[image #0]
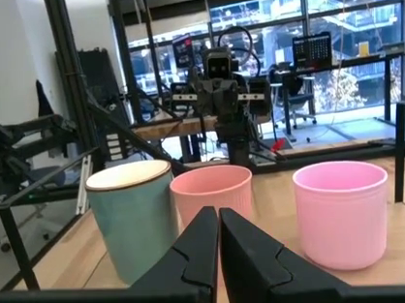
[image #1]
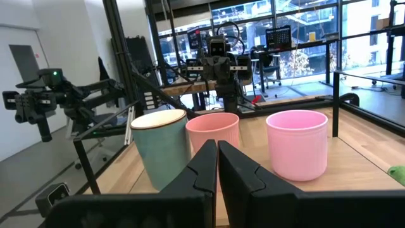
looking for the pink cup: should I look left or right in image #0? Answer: right
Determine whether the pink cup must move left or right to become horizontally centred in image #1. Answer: left
